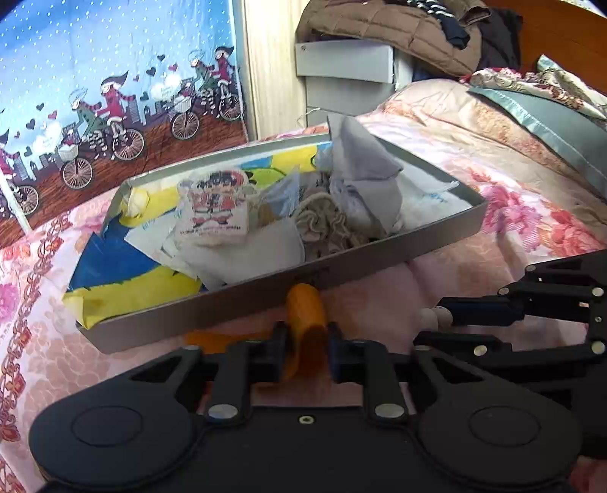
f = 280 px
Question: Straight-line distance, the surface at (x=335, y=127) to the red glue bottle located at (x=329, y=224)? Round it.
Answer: I don't see any red glue bottle in this image.

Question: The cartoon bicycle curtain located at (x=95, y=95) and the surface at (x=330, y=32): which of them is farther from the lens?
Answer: The surface at (x=330, y=32).

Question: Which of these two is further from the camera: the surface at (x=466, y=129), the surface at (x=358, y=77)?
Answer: The surface at (x=358, y=77).

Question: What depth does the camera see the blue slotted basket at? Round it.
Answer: This photo doesn't show any blue slotted basket.

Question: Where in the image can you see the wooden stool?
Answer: This image doesn't seem to have a wooden stool in it.

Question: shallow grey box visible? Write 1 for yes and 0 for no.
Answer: 1

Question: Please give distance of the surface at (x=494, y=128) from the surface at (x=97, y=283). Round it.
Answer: 75 centimeters.

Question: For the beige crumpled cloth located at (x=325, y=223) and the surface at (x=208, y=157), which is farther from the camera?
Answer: The surface at (x=208, y=157).

